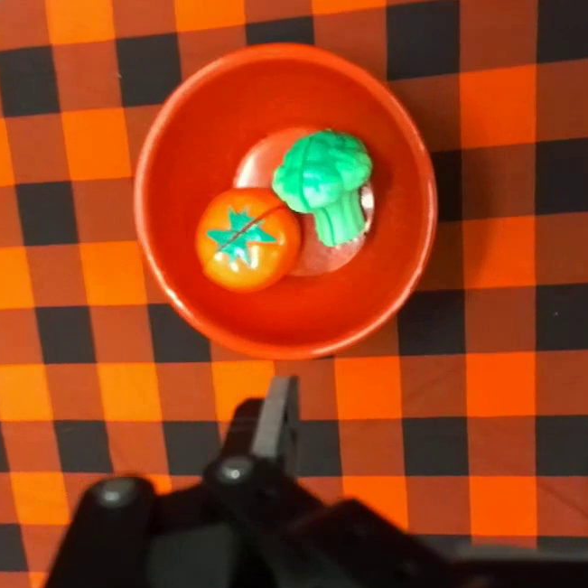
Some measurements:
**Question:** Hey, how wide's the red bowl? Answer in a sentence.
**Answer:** The real-world width of the red bowl is close to 16.9 cm.

